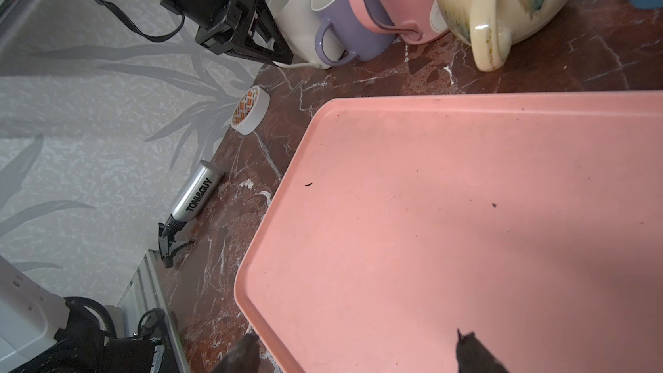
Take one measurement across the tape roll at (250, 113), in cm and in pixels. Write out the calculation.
True span ≈ 9.0 cm
Opposite edges: (237, 131), (264, 90)
Span in pixels = sqrt((264 - 237)^2 + (131 - 90)^2) = 49 px
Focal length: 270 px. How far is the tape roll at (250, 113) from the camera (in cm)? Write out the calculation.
Distance = focal length * true span / span in pixels = 270 * 9.0 / 49 = 49.6 cm
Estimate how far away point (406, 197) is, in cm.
24.0
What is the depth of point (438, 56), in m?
0.287
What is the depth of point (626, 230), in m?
0.145
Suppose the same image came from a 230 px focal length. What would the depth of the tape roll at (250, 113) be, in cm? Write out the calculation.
Distance = focal length * true span / span in pixels = 230 * 9.0 / 49 = 42.2 cm
